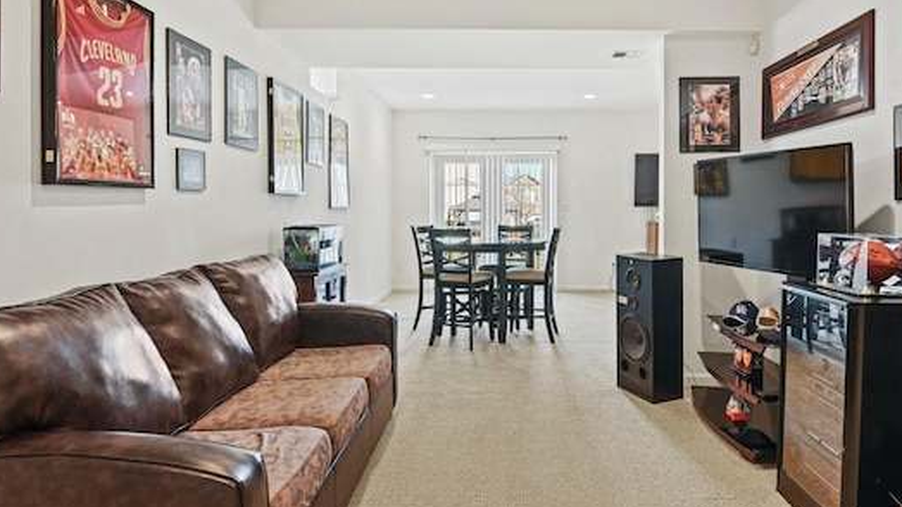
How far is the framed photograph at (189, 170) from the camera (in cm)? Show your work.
Edge pixels: (191, 148), (191, 192)
Real span: about 21.5 cm
Apparent span = 192 - 148 = 44 px
Focal length: about 530 px
Distance from the camera = focal length * real span / apparent span = 530 * 21.5 / 44 = 259.0 cm
